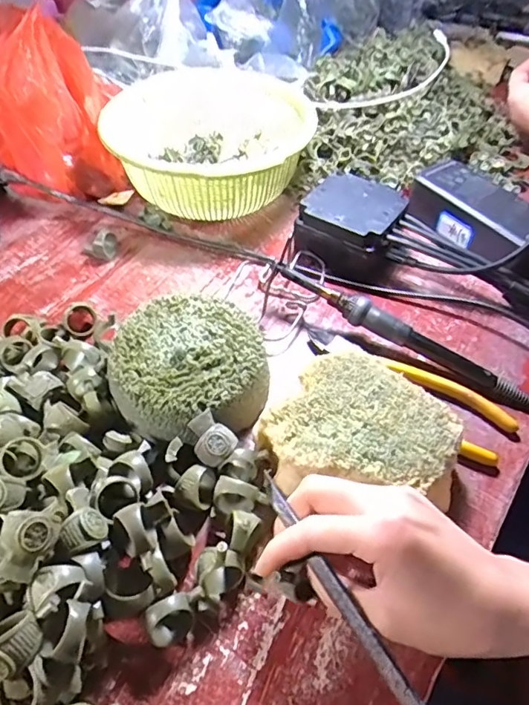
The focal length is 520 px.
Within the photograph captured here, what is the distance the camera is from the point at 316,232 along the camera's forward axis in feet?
1.47

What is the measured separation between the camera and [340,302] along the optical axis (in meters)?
0.40

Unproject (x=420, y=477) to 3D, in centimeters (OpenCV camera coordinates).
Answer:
(8.7, 6.9, 28.9)

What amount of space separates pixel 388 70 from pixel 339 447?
1.507ft

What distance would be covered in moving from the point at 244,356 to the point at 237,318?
0.04 meters

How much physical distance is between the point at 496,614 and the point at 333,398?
140mm

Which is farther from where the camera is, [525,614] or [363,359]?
[363,359]

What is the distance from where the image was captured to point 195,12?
64.6 cm

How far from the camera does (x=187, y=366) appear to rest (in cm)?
33.3

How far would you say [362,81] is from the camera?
0.58 m

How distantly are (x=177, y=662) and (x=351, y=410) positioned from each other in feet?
0.54

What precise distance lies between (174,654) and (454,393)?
24.4 centimetres

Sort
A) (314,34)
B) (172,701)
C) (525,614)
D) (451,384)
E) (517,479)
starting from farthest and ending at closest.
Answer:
(314,34)
(451,384)
(517,479)
(172,701)
(525,614)

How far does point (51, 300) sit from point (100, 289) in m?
0.04

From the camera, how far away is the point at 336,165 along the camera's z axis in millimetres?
531

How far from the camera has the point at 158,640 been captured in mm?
264

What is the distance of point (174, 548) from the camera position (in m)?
0.28

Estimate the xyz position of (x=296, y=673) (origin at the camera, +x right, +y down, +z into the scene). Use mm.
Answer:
(16, 161, 262)

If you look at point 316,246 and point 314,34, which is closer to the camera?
point 316,246

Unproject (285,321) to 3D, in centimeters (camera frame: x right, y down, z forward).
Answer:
(1.7, -2.5, 42.4)

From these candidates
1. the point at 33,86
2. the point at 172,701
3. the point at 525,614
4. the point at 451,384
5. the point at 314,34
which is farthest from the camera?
the point at 314,34

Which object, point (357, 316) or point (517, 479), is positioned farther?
point (357, 316)

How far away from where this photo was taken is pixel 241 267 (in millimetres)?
468
